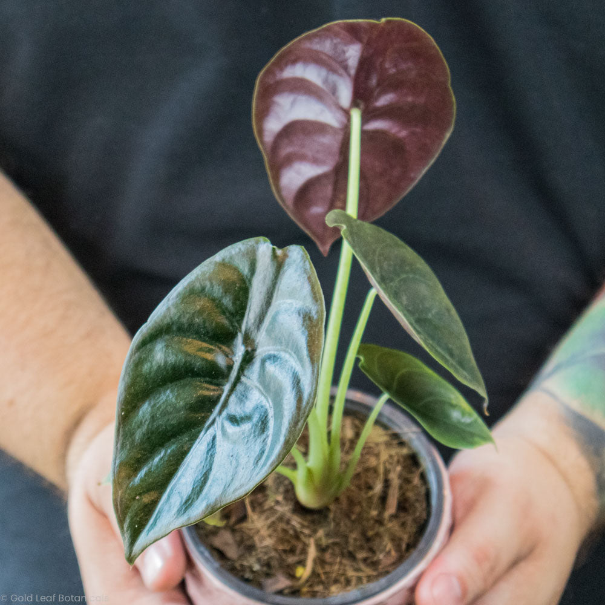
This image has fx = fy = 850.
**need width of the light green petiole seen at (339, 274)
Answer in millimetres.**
About 5 millimetres

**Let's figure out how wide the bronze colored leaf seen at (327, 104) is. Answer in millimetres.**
About 85 millimetres

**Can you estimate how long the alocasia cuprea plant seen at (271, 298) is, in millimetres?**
About 216 millimetres

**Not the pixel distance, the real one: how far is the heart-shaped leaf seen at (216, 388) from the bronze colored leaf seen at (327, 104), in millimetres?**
About 152 millimetres

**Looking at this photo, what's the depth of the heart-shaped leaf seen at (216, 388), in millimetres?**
About 297 millimetres

